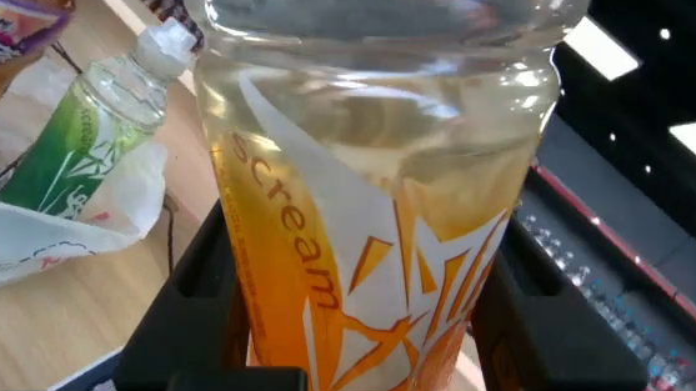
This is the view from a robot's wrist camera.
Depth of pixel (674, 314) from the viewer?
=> 186.4 cm
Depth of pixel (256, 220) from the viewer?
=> 7.0 cm
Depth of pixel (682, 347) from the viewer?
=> 185.7 cm
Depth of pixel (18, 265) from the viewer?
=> 27.9 cm
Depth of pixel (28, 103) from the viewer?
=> 42.2 cm
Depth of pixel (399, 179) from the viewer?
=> 6.5 cm
